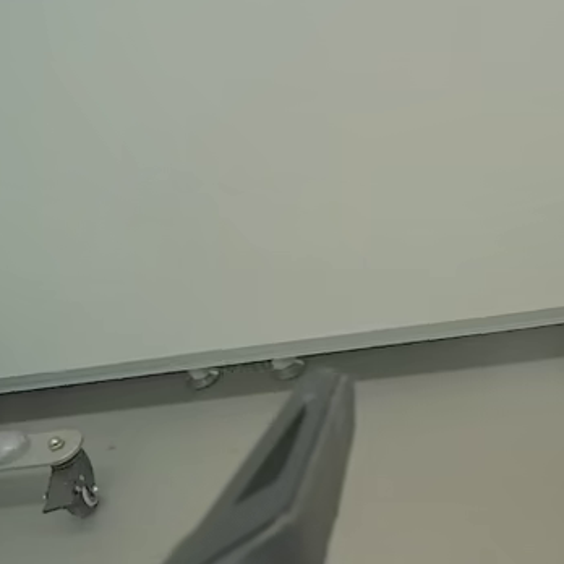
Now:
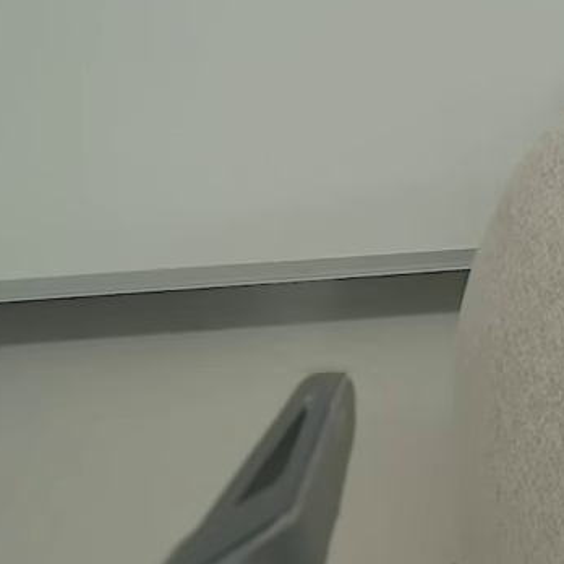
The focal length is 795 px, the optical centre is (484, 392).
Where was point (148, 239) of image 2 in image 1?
[452, 295]
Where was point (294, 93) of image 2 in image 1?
[562, 179]
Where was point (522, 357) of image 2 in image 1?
out of view
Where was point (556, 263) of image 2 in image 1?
out of view
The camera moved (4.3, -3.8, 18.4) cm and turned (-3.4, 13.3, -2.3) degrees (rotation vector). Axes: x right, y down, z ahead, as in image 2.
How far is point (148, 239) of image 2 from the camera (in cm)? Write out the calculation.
Same point in image 1: (452, 295)
Lens distortion: small
Corrected for the turn = (452, 295) rotated by (3.4, -13.3, 2.3) degrees = (266, 237)
Disparity in x = 266 - 148 = 118 px
Pixels from centre = 266 - 484 = -218 px
Depth = (focal length · move right - pixels from centre · move ahead) / disparity = (795 · 4.3 - (-218) · 18.4) / 118 = (3418.5 - (-4011.2)) / 118 = 7429.7 / 118 = 63.0 cm
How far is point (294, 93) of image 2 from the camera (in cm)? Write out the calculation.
Same point in image 1: (562, 179)
Lens distortion: small
Corrected for the turn = (562, 179) rotated by (3.4, -13.3, 2.3) degrees = (386, 126)
Disparity in x = 386 - 294 = 92 px
Pixels from centre = 386 - 484 = -98 px
Depth = (focal length · move right - pixels from centre · move ahead) / disparity = (795 · 4.3 - (-98) · 18.4) / 92 = (3418.5 - (-1803.2)) / 92 = 5221.7 / 92 = 56.8 cm
